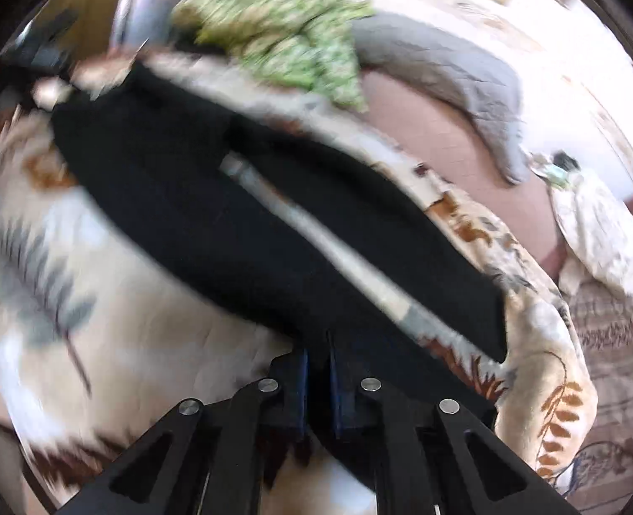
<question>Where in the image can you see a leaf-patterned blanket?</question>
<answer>[134, 332]</answer>
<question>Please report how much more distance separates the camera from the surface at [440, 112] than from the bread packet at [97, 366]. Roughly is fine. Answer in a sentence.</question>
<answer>I don't see a bread packet.</answer>
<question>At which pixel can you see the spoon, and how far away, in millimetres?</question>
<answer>There isn't a spoon in this view.</answer>
